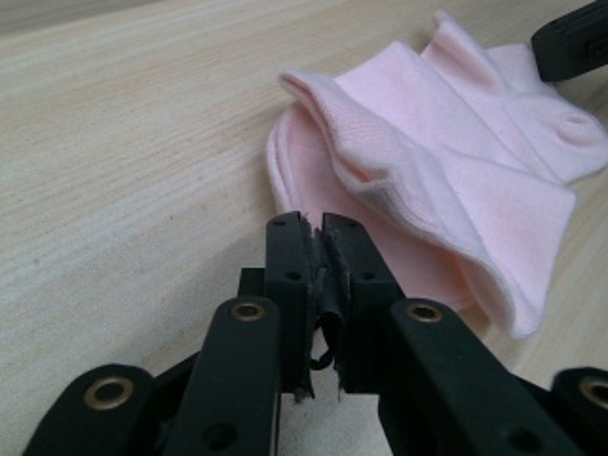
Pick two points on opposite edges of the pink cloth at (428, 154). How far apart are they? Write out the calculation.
Physical size ≈ 9.2 cm
Edge pixels: (297, 99), (568, 213)
Size in pixels = sqrt((568 - 297)^2 + (213 - 99)^2) = 294 px
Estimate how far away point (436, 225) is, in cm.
10.1
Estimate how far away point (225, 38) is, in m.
0.16
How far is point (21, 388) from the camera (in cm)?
8.5
